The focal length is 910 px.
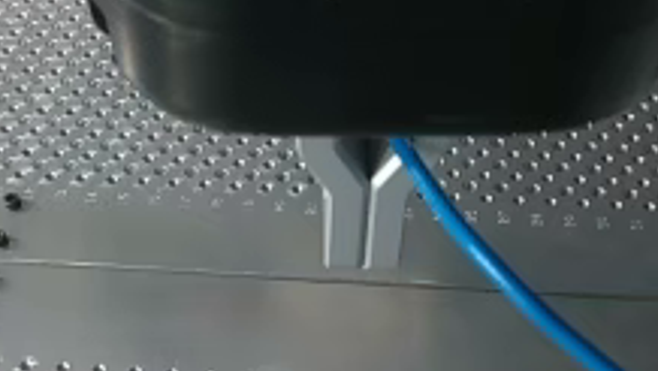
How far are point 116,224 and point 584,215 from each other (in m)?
0.290

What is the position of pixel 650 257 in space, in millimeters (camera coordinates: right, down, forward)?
(191, 43, 556)

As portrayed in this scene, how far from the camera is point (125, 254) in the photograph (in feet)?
1.785

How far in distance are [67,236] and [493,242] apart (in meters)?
0.259

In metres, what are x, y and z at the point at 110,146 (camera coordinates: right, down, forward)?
(-0.145, -0.026, 0.604)

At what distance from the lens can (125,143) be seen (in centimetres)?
60.7

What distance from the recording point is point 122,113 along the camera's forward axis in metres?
0.626

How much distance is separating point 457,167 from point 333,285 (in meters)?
0.126

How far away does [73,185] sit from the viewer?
580mm

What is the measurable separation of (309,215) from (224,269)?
0.066 meters

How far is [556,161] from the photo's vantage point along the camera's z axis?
607 mm

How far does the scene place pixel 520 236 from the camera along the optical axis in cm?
56.4

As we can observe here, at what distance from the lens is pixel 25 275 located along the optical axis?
53.1cm

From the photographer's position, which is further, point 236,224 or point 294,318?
point 236,224

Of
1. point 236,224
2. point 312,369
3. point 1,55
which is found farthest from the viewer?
point 1,55

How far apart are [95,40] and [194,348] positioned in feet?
0.922

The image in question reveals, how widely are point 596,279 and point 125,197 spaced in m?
0.291

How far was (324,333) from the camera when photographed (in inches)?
20.16

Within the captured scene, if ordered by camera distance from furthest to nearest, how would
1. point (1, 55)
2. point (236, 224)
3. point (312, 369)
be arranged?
point (1, 55) → point (236, 224) → point (312, 369)

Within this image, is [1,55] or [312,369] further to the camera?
[1,55]

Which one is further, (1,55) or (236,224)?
(1,55)

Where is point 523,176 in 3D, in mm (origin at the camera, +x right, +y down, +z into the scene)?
(125, -6, 597)

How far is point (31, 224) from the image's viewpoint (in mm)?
558
